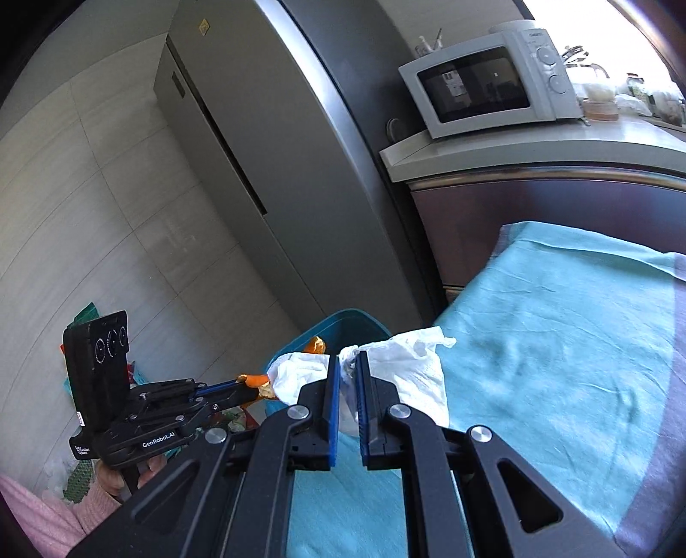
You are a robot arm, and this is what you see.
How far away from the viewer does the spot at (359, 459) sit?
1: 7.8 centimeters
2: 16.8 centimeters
2
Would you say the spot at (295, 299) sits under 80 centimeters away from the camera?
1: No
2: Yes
1
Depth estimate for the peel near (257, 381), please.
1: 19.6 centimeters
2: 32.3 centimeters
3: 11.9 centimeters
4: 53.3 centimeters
1
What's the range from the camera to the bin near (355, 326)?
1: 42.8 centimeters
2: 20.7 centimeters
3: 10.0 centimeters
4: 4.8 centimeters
1
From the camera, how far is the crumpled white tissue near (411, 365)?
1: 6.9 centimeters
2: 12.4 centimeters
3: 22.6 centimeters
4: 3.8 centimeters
2
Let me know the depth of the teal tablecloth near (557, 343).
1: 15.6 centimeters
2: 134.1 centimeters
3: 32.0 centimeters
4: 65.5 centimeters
1
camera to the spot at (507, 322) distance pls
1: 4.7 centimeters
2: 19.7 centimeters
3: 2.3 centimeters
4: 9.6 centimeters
2
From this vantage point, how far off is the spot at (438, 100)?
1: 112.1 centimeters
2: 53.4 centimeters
2
